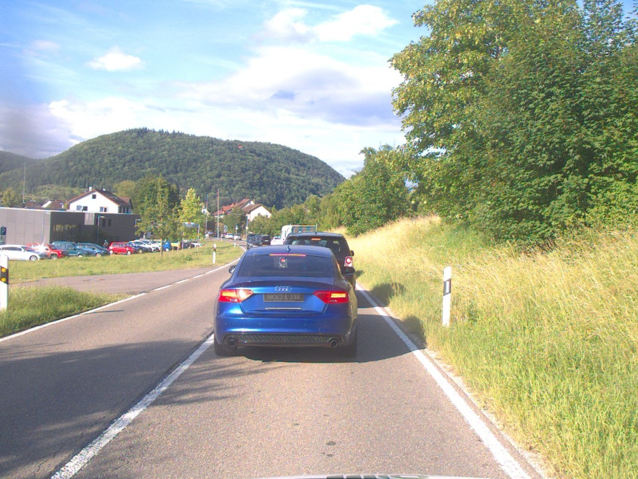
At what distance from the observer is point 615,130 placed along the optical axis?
16.8m

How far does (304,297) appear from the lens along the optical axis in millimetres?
7681

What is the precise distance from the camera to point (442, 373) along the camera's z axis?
288 inches

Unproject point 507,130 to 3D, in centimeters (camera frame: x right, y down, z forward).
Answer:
(539, -297, 1816)

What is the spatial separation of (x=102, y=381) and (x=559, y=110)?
14.6 m

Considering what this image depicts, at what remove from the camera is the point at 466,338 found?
9.05m

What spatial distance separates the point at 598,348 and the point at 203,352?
191 inches

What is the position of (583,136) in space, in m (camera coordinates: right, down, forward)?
(6.97, -2.58, 16.70)

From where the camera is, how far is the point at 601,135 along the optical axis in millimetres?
16802

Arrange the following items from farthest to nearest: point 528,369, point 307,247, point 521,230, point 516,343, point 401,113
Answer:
point 401,113, point 521,230, point 307,247, point 516,343, point 528,369

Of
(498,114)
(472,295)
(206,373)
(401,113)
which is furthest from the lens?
(401,113)

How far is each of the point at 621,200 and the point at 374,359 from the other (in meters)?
11.1

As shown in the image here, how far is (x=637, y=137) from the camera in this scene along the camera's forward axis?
17.8 m

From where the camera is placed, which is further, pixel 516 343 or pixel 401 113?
pixel 401 113

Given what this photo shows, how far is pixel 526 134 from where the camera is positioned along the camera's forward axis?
18463 millimetres

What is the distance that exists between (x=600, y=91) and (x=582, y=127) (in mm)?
1028

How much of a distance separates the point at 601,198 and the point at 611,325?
9.84 meters

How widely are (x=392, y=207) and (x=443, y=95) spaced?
41.3m

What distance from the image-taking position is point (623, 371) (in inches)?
250

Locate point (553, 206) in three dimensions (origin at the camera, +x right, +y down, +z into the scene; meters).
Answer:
(6.56, -0.89, 17.78)

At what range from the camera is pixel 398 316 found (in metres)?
13.0

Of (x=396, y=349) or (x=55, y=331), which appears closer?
(x=396, y=349)

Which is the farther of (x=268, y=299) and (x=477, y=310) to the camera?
(x=477, y=310)
